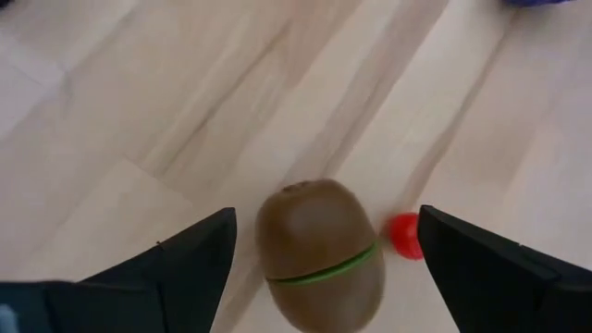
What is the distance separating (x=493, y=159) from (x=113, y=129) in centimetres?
21.5

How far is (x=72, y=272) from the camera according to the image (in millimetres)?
134

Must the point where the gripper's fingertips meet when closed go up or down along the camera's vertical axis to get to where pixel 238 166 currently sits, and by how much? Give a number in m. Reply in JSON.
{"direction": "up", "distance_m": 0.019}

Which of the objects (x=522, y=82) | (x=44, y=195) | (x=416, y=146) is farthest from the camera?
(x=522, y=82)

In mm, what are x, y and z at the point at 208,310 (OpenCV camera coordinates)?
(-24, 39, 82)

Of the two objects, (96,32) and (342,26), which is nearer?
(96,32)

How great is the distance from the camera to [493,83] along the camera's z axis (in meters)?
0.19

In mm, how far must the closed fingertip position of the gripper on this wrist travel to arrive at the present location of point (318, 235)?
13

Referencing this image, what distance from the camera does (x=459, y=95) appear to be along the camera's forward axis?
186mm

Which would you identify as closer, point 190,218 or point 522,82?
point 190,218

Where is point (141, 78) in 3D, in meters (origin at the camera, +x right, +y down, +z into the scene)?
(-0.079, -0.046, 0.153)

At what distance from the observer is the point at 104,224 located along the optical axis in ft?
0.46

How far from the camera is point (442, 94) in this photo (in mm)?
184

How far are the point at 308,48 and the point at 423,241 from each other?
123mm

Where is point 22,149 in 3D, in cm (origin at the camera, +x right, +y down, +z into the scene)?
(-12.8, -0.9, 13.8)

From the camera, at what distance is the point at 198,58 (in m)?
0.16

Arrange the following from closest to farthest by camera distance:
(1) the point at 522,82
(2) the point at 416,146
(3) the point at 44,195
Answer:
1. (3) the point at 44,195
2. (2) the point at 416,146
3. (1) the point at 522,82

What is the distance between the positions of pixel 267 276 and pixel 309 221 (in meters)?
0.03

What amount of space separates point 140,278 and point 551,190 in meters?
0.23

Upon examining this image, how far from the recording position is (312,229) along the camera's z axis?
0.12 m

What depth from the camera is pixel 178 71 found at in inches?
6.16

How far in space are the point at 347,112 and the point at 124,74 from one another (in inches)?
4.69

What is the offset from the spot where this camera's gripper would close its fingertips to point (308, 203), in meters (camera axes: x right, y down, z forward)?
(-0.006, -0.004, 0.016)

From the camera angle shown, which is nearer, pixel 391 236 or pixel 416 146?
pixel 391 236

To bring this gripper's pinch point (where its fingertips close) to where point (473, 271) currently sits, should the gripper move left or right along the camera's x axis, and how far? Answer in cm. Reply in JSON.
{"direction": "right", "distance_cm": 3.5}

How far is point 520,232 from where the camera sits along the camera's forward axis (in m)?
0.18

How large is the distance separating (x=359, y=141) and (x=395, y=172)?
1.08 inches
